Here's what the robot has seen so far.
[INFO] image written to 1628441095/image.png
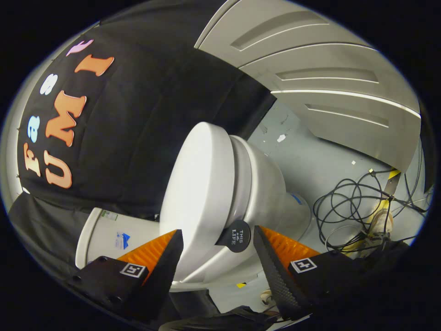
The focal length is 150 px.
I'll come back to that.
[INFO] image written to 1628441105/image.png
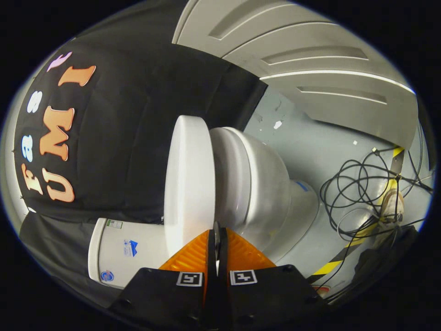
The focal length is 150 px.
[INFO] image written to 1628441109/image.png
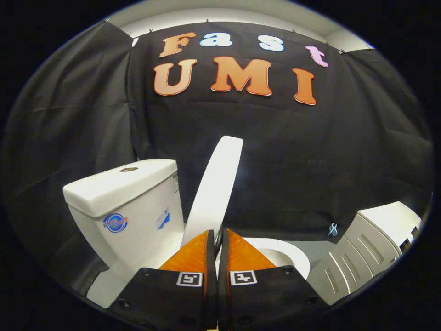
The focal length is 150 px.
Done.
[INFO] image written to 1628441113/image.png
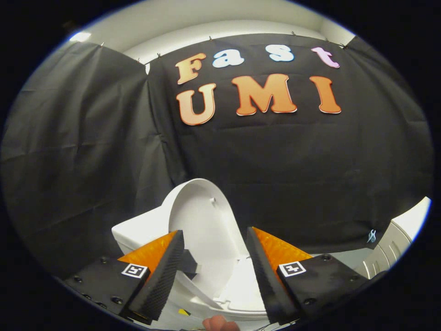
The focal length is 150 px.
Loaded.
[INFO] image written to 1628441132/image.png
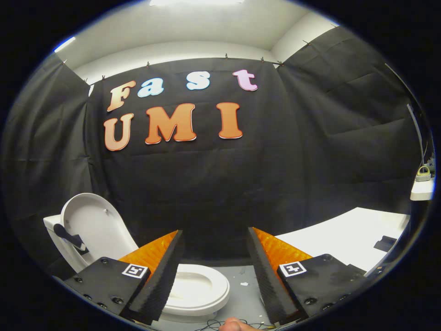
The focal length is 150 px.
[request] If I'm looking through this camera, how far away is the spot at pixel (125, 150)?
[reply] around 1085 mm
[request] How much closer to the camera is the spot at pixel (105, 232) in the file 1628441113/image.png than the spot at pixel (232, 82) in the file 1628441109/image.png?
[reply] 242 mm
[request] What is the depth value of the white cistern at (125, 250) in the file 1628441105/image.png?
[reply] around 359 mm
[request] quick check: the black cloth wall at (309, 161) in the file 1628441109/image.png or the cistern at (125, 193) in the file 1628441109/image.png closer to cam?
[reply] the cistern
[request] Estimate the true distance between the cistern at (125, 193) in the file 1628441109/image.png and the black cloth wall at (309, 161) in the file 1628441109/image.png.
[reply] around 1084 mm
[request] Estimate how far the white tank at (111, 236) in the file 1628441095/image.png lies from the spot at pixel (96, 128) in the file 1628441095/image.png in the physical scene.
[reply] around 816 mm
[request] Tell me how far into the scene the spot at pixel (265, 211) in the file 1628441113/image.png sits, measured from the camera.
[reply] around 1012 mm
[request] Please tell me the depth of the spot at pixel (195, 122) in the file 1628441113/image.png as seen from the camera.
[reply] around 1126 mm
